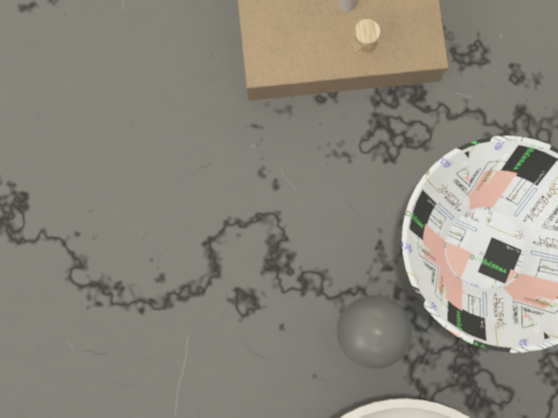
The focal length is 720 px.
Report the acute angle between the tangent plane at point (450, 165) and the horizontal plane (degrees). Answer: 59°
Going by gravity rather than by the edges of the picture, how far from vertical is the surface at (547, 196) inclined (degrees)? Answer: 35°
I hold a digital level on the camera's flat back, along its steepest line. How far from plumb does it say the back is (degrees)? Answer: 83°
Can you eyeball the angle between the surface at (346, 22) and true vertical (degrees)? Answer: 90°
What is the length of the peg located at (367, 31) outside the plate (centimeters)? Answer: 2.0 cm
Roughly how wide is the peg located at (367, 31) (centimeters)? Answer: 1.5 cm
